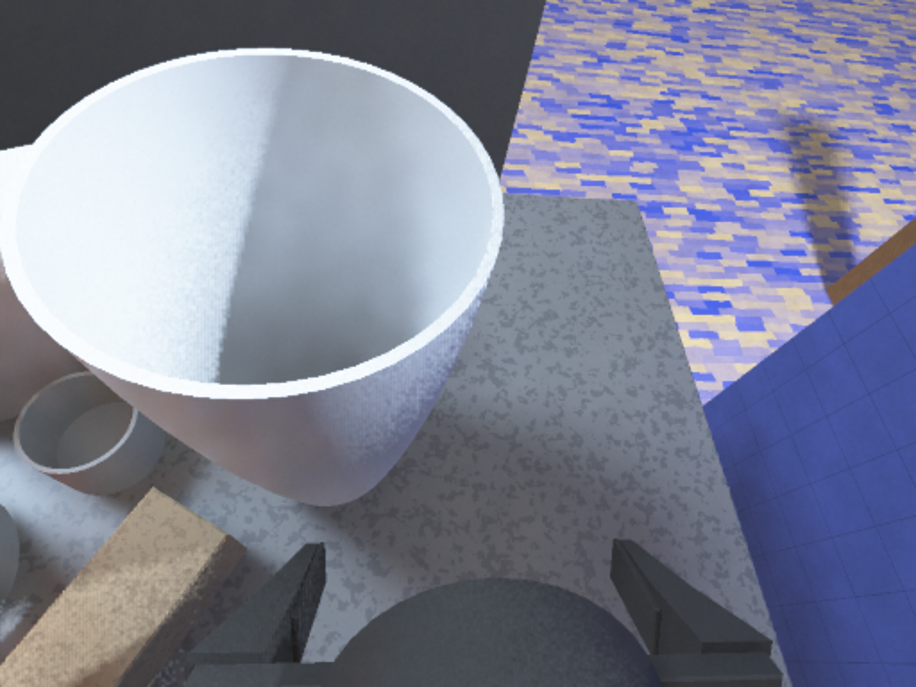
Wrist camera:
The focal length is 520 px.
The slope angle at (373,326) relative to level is 81 deg.
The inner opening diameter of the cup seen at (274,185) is 9 centimetres.
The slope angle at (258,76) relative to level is 88 deg.
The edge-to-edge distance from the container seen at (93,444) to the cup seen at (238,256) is 3 centimetres.
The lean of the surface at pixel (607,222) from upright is 90 deg.
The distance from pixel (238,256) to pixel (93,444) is 11 centimetres.
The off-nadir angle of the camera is 32 deg.
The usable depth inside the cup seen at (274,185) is 14 centimetres.
